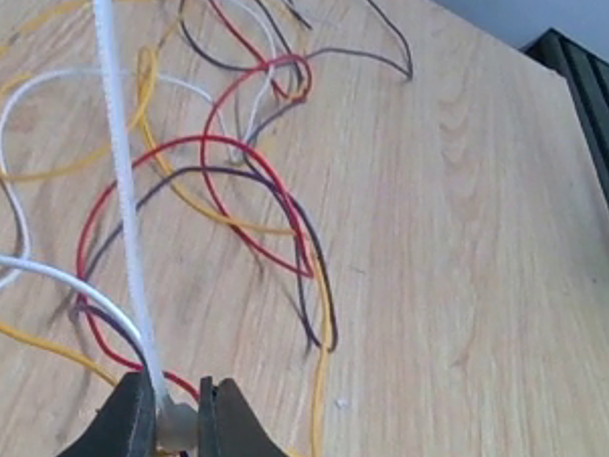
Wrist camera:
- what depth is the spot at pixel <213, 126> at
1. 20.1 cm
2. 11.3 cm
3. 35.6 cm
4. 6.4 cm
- 3.
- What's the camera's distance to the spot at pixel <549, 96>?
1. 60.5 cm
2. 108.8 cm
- 1.
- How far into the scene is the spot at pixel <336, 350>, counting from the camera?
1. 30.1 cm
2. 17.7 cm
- 1.
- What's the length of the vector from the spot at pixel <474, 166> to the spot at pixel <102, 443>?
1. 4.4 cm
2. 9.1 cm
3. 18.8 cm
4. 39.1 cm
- 4.
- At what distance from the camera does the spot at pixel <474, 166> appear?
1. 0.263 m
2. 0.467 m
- 2.
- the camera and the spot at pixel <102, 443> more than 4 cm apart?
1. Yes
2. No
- 1.
